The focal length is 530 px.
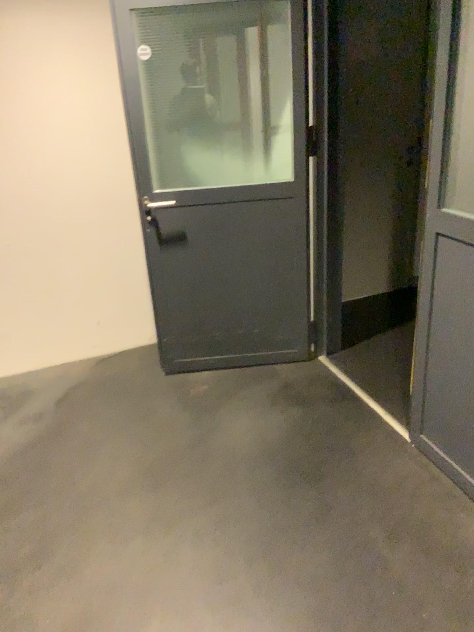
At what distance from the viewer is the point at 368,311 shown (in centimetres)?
369

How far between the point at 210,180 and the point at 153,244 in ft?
1.44

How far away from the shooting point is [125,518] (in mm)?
2043

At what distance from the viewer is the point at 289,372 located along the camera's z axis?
3.00m

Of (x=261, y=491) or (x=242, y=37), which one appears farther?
(x=242, y=37)

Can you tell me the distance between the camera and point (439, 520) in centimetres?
191

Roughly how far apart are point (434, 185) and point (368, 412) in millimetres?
1194

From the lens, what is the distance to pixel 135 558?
1.87 metres

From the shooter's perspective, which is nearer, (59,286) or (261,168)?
(261,168)

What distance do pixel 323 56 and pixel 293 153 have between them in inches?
18.3

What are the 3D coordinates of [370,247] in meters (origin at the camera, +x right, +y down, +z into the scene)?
(0.98, -0.45, 3.83)

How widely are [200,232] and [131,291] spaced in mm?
804

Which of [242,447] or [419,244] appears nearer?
[419,244]

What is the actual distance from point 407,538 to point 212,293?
5.04 ft

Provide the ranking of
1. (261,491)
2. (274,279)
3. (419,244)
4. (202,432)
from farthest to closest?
1. (274,279)
2. (202,432)
3. (261,491)
4. (419,244)

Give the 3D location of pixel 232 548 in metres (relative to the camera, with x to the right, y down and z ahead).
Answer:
(-0.01, 0.85, 1.87)

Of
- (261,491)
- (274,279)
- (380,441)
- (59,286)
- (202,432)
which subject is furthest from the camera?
(59,286)

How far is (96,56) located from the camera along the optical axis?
2.77m

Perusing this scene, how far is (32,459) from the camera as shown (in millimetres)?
2439

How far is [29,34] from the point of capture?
2.66m

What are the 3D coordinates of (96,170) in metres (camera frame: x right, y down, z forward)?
(-0.79, -0.78, 2.98)

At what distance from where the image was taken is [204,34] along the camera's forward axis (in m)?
2.40

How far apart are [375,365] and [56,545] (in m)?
1.87
